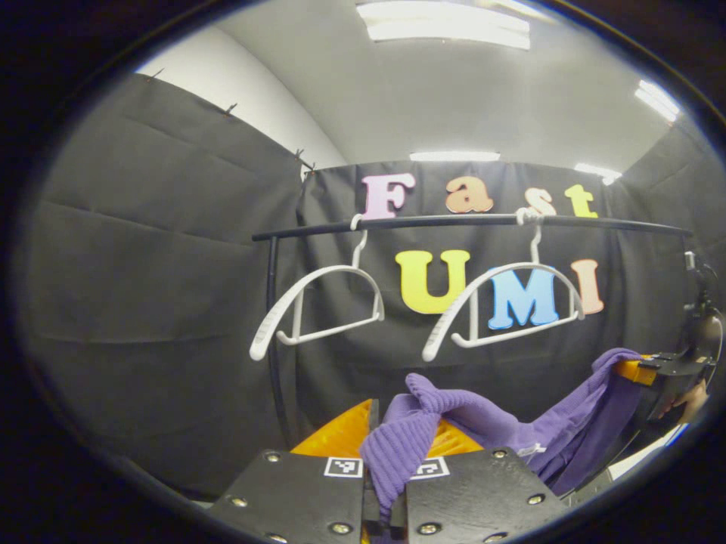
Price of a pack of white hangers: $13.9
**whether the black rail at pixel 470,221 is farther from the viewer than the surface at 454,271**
No.

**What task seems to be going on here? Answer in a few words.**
Handling a purple garment, perhaps to hang it.

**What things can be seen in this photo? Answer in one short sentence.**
There are two white hangers on a black rack, colorful letters on a black curtain, a purple garment, robot grippers and ceiling lights.

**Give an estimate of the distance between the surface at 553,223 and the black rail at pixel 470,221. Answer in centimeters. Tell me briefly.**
Around 14.2 centimetres.

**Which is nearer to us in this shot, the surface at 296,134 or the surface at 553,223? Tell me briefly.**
It's the surface at 553,223.

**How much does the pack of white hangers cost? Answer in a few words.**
It costs $13.9.

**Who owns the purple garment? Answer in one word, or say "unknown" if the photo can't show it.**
Unknown

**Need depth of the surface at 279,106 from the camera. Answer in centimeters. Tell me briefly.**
It's roughly 146.8 centimetres from the lens.

